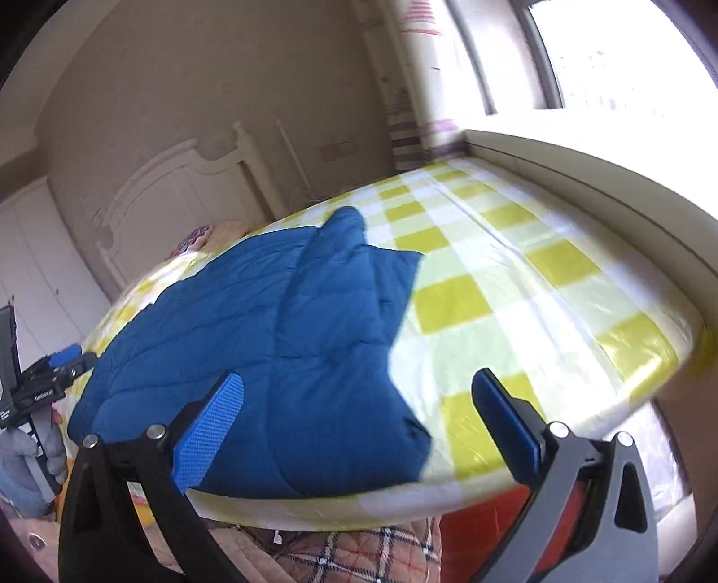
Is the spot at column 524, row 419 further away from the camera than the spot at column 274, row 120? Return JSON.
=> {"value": false}
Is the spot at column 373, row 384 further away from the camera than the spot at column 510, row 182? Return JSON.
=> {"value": false}
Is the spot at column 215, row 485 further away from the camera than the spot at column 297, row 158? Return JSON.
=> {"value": false}
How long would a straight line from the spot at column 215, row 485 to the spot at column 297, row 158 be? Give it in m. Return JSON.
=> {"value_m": 1.328}
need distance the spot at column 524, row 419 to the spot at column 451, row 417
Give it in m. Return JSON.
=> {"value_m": 0.078}
